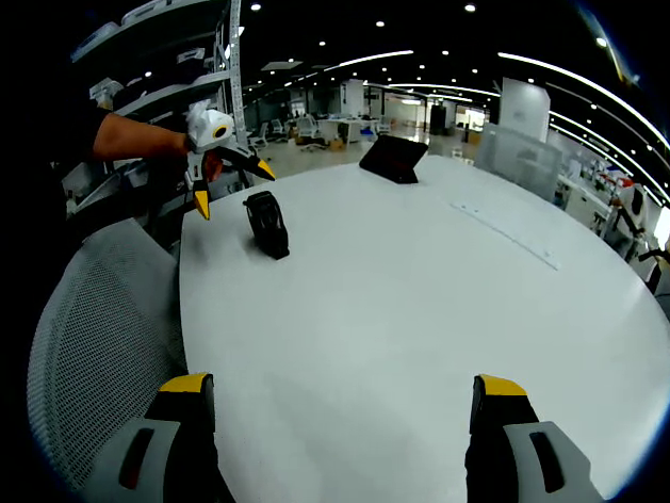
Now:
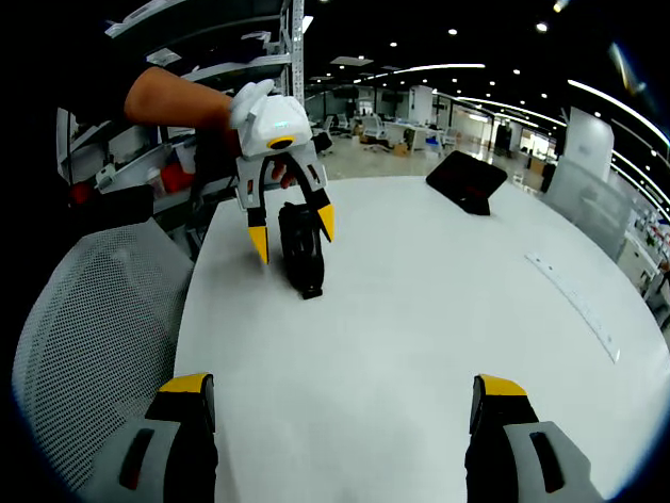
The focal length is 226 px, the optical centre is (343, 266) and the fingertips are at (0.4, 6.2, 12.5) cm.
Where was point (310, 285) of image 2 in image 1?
[278, 248]
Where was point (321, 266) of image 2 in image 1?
[285, 234]
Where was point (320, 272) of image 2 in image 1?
[284, 238]
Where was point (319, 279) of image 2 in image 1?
[284, 243]
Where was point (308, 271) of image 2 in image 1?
[275, 238]
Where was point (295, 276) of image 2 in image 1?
[266, 245]
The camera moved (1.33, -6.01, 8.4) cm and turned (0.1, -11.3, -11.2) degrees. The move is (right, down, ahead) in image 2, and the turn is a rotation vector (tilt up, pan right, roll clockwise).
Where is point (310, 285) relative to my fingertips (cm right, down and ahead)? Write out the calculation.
Same point in image 1: (278, 248)
Lens distortion: small
With the camera's turn undone = (278, 248) rotated by (-0.1, 11.3, 11.2) degrees = (328, 241)
Disparity in y = 241 - 285 = -44 px
Pixels from centre = 241 - 266 = -25 px
Depth = (focal length * move down - pixels from centre * move ahead) / disparity = (226 * (-6.01) - (-25) * 8.4) / (-44) = (-1358.26 - (-210)) / (-44) = -1148.26 / (-44) = 26.1 cm
Right of the camera = (x - centre x) * depth / focal length = (310 - 343) * 26.1 / 226 = -3.8 cm
Down from the camera = (y - centre y) * depth / focal length = (285 - 266) * 26.1 / 226 = 2.2 cm
From the fingertips = (right, down, depth) - fingertips = (-3.8, 2.2, 26.1) - (0.4, 6.2, 12.5) = (-4.2, -4.0, 13.6) cm
Between the fingers? no
